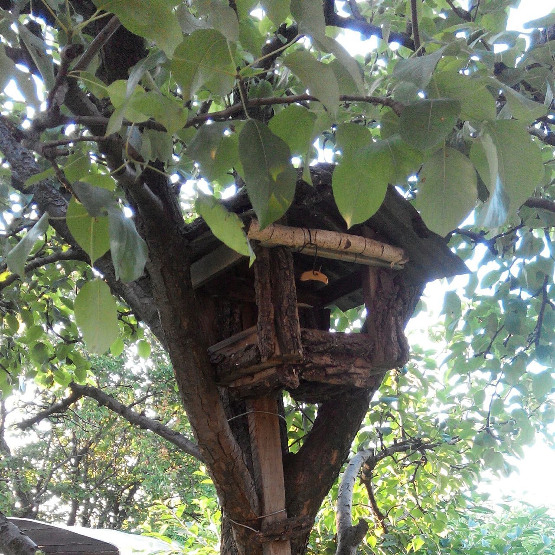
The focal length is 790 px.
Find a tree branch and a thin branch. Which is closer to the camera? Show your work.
Tree branch: at (118, 410), depth ~ 177.3 cm
Thin branch: at (232, 110), depth ~ 84.1 cm
Comparison: 84.1 < 177.3
Closer: thin branch
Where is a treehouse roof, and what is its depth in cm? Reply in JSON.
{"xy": [327, 217], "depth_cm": 134.0}
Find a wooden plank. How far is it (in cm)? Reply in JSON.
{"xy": [213, 265], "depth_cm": 130.7}
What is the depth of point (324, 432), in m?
1.392
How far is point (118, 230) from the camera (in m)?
0.808
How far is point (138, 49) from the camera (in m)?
1.279
